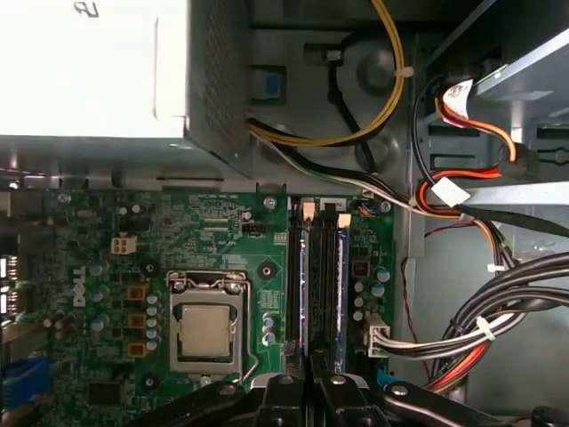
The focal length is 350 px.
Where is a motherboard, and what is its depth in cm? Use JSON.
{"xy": [178, 258], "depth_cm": 22.5}
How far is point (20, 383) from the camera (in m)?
0.208
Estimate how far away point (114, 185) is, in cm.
23.0
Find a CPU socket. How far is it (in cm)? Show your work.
Location: (205, 331)
Opposite edges: (204, 373), (208, 271)
Size in the image = sqrt((208 - 204)^2 + (373 - 271)^2) = 102 px
Actual size ≈ 6.5 cm
Depth = focal length * actual size / size in the image = 350 * 6.5 / 102 = 22.3 cm
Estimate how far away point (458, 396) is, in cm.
17.5
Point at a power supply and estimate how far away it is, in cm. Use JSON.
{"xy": [107, 71], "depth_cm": 8.1}
